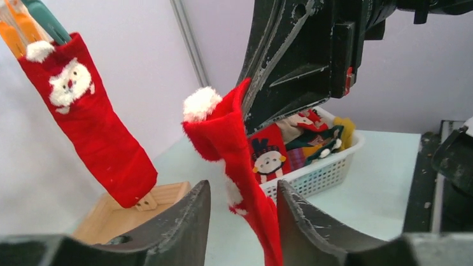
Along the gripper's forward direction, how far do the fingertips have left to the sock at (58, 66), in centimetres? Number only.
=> 17.2
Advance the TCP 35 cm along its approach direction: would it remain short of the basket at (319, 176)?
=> no
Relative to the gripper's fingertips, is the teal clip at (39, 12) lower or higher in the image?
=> higher
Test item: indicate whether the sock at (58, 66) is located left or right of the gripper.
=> left
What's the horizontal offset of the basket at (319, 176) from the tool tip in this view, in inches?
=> right 5.5
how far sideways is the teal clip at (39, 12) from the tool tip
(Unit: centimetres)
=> left 20.1
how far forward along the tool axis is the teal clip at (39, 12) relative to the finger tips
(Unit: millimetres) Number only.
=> 196
